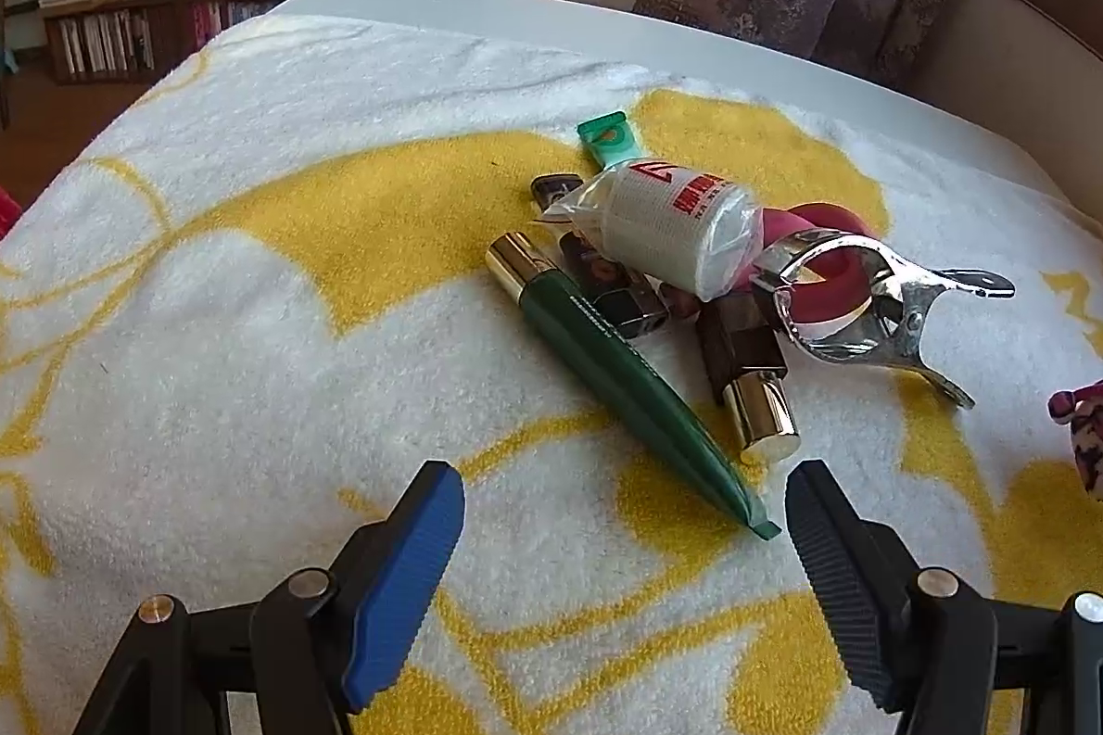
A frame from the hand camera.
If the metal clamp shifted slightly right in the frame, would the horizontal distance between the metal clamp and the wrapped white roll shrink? no
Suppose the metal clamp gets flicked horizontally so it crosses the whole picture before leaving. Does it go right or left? left
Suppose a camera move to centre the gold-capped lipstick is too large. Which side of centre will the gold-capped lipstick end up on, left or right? left
